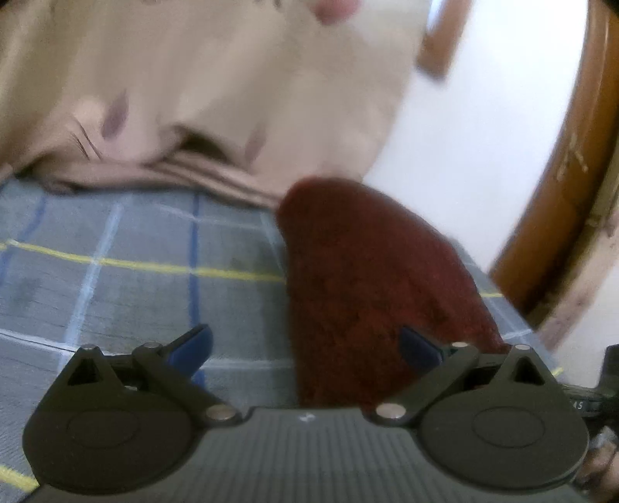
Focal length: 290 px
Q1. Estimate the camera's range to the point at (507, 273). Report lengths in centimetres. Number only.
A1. 78.2

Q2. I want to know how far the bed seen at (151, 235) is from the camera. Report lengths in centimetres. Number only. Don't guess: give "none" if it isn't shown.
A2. 28.5

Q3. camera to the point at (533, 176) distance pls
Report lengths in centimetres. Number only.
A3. 59.6

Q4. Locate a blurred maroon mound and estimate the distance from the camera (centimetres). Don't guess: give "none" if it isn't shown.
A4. (368, 286), 20.5 centimetres

